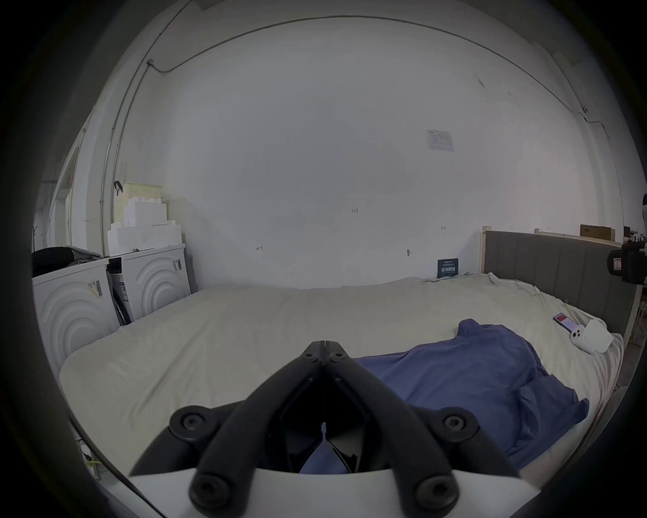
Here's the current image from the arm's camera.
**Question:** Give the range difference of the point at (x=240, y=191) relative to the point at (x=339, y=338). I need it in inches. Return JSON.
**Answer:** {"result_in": 24}

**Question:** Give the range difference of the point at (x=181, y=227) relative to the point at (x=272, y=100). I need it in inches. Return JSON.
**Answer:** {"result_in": 9}

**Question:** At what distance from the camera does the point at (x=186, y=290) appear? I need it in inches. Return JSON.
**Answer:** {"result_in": 45}

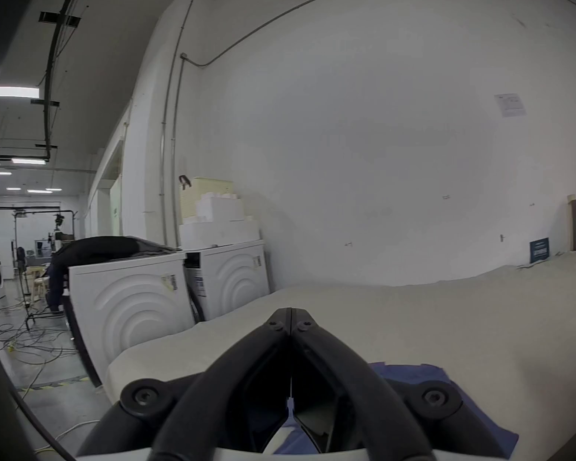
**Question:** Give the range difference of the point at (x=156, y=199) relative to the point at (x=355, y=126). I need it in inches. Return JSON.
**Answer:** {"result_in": 17}

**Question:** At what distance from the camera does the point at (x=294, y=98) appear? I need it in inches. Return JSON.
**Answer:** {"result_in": 56}

